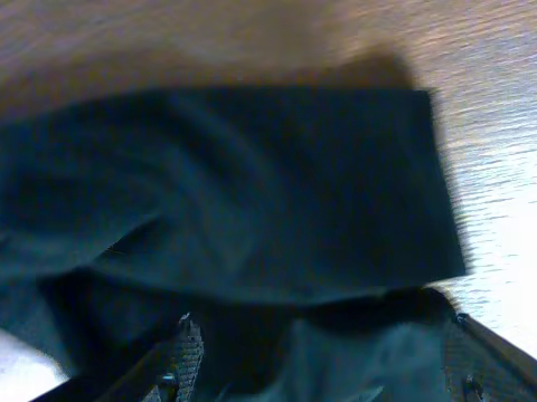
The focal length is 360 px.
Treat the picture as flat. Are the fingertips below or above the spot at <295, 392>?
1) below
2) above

2) above

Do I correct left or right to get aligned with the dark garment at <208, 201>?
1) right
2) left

2) left

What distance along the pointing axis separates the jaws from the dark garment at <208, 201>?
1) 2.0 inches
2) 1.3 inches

1) 2.0 inches

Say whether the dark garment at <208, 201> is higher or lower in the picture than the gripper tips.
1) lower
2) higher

2) higher

